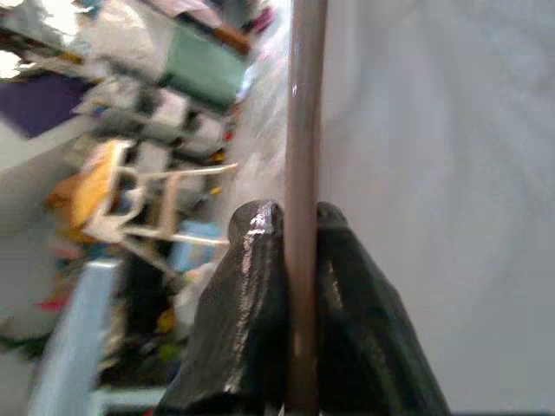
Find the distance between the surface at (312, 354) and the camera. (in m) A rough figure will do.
0.06 metres

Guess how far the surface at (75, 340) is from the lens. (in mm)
524 millimetres

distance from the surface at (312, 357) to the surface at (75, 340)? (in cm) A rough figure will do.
58 centimetres

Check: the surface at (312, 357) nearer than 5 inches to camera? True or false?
True

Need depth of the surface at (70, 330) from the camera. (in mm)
527 millimetres

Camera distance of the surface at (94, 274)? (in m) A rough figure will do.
0.58 metres

